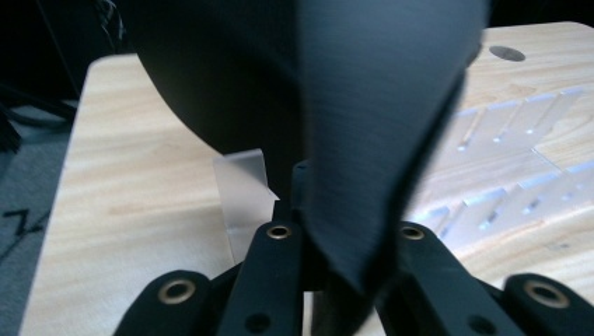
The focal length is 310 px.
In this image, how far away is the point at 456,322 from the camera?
49mm

